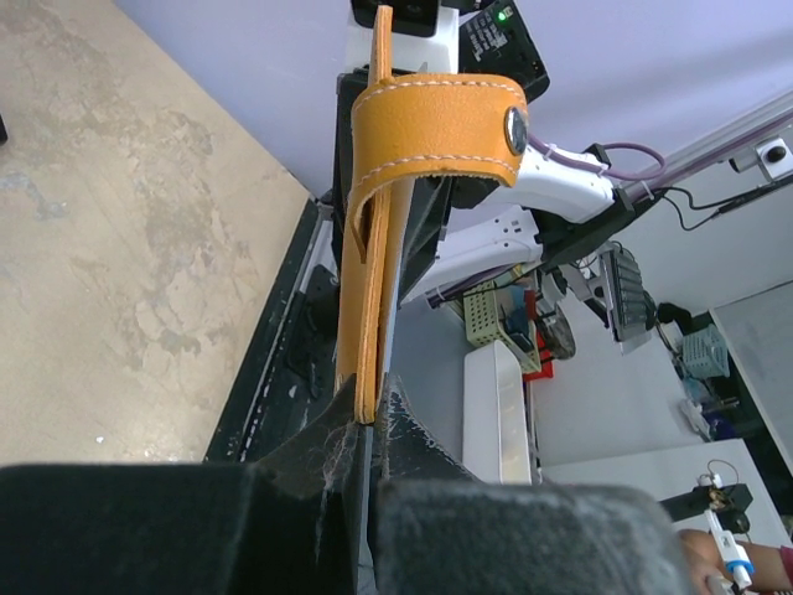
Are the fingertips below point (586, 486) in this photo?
no
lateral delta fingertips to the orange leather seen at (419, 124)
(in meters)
right by 0.012 meters
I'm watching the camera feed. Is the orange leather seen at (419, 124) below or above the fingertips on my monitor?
above
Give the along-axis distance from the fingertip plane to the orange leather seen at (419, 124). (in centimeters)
roughly 2.5 centimeters
